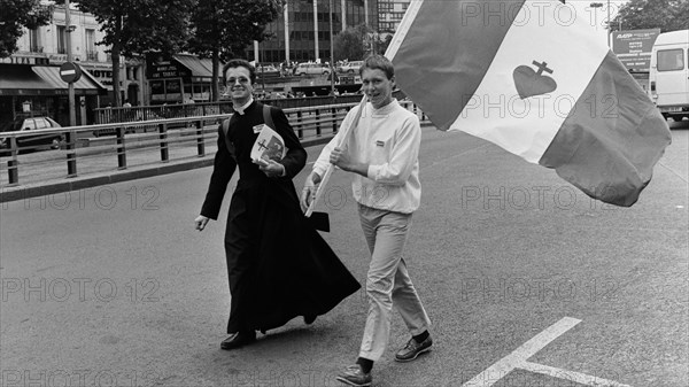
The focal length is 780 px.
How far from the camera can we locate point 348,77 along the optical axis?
77.1 meters

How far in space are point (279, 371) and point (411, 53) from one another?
2.11 meters

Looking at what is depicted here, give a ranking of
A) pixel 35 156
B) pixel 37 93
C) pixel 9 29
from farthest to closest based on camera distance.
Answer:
1. pixel 37 93
2. pixel 9 29
3. pixel 35 156

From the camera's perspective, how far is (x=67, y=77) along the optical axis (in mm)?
27156

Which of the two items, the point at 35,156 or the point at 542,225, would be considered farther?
the point at 35,156

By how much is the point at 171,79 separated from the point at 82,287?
4592cm

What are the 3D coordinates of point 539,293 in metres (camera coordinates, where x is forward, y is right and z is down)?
(6.50, 1.62, 0.83)

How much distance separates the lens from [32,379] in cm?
484

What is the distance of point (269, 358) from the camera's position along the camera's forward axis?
16.7 feet

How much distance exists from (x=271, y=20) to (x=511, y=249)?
143ft

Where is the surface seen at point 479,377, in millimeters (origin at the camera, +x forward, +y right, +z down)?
(4676, 809, 1102)

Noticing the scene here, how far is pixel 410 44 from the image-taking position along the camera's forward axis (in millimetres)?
4676

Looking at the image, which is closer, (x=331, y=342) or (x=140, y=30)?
(x=331, y=342)

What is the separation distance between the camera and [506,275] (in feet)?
23.4

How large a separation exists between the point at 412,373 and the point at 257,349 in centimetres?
114

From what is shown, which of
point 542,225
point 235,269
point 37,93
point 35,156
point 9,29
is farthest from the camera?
point 37,93

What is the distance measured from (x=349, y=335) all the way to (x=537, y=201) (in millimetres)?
6477

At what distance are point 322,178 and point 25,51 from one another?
44600mm

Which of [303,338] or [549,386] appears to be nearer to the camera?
[549,386]

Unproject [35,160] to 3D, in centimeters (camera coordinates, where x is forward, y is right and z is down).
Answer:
(1572, -624, -67)

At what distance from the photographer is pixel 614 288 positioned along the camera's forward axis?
6562 millimetres

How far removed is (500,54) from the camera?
441 centimetres

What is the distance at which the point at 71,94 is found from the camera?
32812 millimetres
